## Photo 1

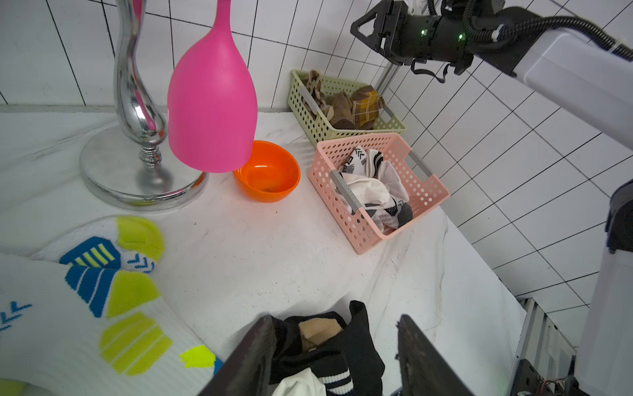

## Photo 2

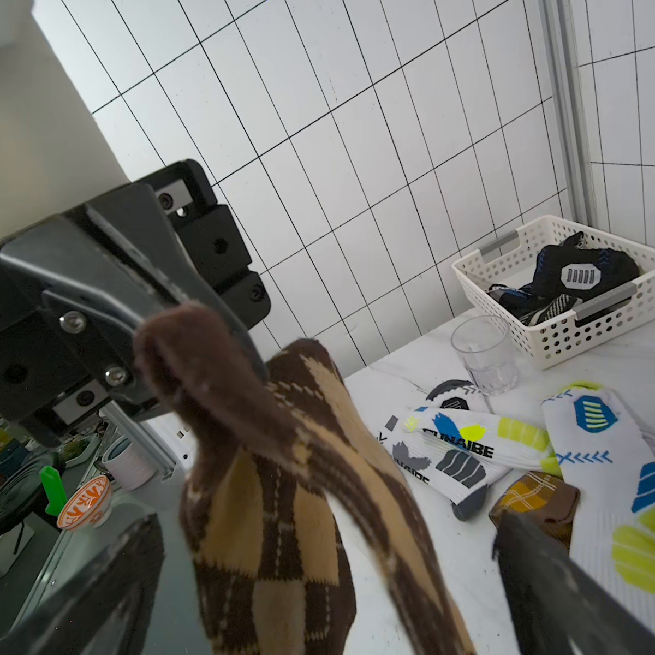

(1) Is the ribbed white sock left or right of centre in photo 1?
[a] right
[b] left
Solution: [b] left
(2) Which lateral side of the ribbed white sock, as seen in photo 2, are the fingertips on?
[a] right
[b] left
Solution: [b] left
